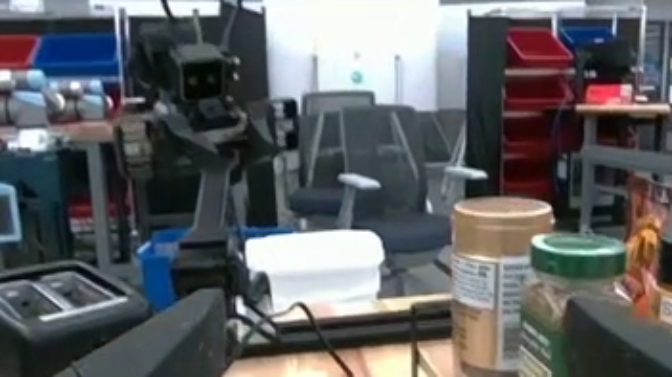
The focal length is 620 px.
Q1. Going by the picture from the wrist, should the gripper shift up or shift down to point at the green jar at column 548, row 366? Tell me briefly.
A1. Down, in the image.

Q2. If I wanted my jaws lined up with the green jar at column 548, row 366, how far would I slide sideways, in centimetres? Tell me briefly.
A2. 8.8 centimetres right, more or less.

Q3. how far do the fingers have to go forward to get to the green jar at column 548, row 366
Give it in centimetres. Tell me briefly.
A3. The green jar at column 548, row 366: 15.4 centimetres.

